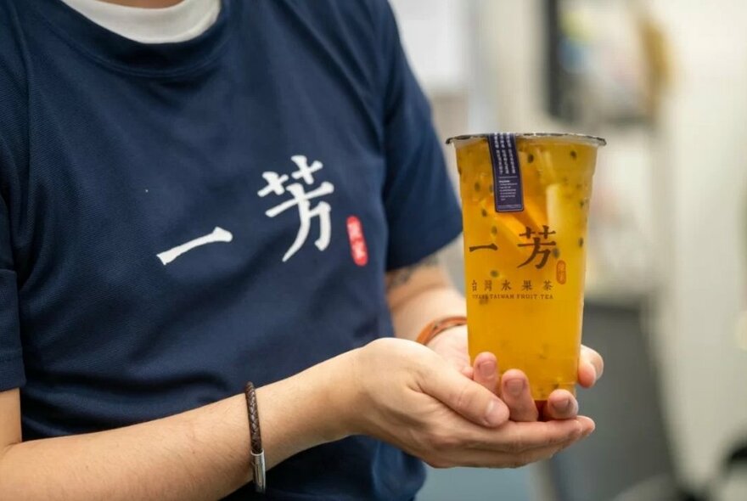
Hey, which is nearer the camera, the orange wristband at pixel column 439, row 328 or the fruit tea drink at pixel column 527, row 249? fruit tea drink
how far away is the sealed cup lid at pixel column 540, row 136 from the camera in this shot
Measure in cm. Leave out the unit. 74.0
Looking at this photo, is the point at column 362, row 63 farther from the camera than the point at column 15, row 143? yes
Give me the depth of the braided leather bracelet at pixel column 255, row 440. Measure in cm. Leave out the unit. 81.4
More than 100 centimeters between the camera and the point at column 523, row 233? no
